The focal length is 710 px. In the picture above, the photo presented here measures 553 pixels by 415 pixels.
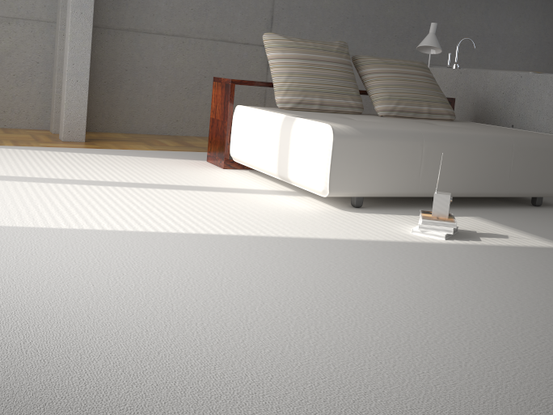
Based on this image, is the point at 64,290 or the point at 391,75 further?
the point at 391,75

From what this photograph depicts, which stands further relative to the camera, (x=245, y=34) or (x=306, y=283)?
(x=245, y=34)

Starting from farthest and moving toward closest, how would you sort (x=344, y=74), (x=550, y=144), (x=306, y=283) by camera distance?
(x=344, y=74) → (x=550, y=144) → (x=306, y=283)

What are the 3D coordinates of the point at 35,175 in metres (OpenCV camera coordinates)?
(-1.54, -0.21, 4.68)

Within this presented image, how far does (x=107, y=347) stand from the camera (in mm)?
2074

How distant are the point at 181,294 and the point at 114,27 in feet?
18.1

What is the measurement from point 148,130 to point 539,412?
21.2 ft

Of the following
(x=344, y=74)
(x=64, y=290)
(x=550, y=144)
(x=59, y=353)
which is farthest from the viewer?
(x=344, y=74)

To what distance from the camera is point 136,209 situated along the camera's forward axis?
3932 mm

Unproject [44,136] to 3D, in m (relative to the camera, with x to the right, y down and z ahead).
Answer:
(-2.19, -0.68, 6.83)

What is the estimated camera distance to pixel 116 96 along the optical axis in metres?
7.61

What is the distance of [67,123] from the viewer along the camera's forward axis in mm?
6534

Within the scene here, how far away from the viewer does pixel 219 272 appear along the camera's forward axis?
288 cm

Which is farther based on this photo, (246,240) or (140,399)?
(246,240)

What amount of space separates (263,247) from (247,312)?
2.93 ft

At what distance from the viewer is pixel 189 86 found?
7914mm

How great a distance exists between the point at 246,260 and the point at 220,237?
40cm

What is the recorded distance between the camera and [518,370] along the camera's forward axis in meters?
2.13

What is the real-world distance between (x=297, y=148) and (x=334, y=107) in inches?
45.2

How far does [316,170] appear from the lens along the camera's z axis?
437 centimetres

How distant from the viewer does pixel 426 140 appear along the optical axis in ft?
14.9

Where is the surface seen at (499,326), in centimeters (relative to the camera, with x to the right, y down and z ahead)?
(78, 41, 250)

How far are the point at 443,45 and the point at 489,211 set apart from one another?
5000 mm
